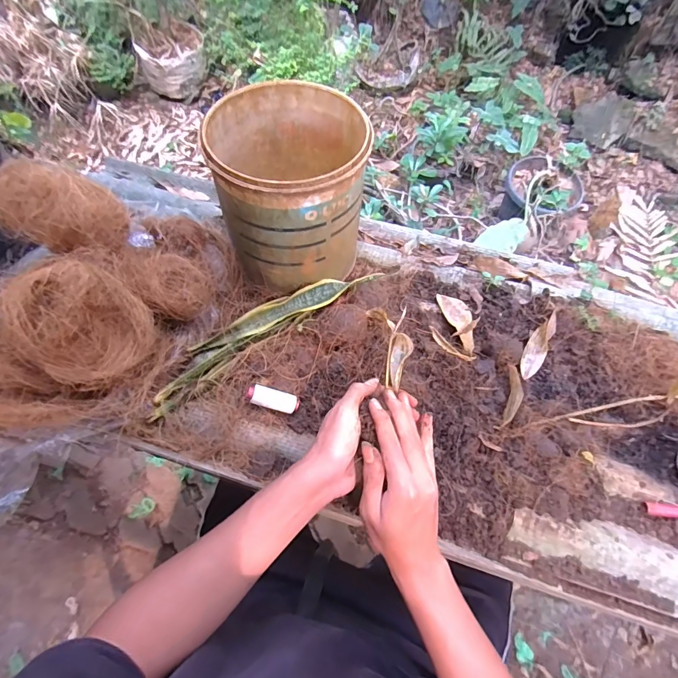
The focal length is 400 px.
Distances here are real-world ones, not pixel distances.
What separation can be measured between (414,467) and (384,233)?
388mm

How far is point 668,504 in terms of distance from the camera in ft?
1.392

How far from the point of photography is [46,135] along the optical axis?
2.064 meters

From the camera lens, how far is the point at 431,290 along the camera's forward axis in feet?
1.863

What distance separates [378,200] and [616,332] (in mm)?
1454

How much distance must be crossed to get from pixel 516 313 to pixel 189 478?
3.093ft

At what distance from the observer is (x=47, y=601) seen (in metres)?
0.955

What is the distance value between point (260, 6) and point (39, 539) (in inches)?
83.57

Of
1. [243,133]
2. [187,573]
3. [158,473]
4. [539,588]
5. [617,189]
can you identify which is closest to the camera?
[187,573]

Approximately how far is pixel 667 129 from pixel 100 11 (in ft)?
9.595

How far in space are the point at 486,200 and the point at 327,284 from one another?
1829 mm

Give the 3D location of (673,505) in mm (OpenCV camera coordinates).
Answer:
(356, 177, 424)

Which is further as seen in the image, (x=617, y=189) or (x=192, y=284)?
(x=617, y=189)

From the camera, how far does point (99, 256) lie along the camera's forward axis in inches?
16.51

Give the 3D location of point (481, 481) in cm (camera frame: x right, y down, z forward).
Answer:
(15.6, 15.6, 43.5)

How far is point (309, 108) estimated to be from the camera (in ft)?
1.621

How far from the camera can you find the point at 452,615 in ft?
1.113

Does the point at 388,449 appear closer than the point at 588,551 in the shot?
Yes

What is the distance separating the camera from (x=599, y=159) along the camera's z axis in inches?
83.52

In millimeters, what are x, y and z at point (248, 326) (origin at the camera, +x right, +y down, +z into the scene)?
(-110, -15, 485)

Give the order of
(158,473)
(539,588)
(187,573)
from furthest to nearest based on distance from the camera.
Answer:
(158,473), (539,588), (187,573)

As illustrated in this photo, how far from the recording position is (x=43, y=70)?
6.116 ft

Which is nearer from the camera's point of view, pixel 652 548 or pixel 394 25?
pixel 652 548
